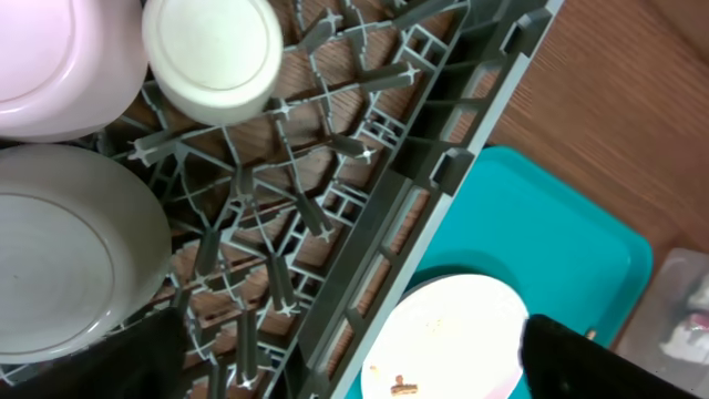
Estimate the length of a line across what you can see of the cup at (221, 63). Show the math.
Physical span ≈ 5.4 cm
Edge pixels: (150, 63), (280, 63)
Apparent span = 280 − 150 = 130 px
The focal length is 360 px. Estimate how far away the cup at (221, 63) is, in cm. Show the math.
Distance from the camera = focal length × physical span ÷ apparent span = 360 × 5.4 ÷ 130 = 15.0 cm
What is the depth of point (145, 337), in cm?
7.7
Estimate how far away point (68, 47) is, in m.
0.156
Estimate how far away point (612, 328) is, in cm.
42.7
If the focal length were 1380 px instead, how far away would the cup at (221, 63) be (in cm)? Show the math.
Distance from the camera = focal length × physical span ÷ apparent span = 1380 × 5.4 ÷ 130 = 57.3 cm
